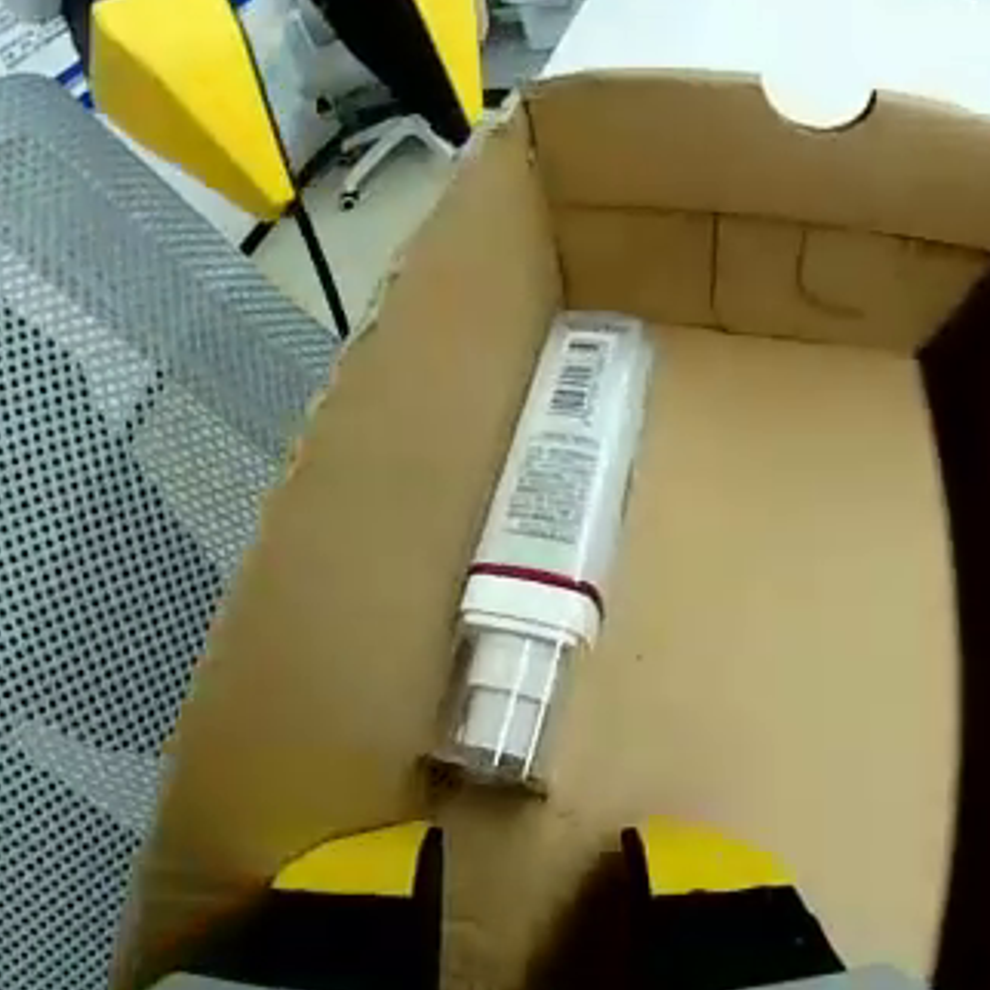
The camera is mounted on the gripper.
Q: From the camera, how far is the small white tube?
(1) 26.5 centimeters
(2) 13.0 centimeters
A: 2
Q: will need to grip the small white tube, how wide is it
(1) 1.3 centimeters
(2) 2.7 centimeters
A: 2
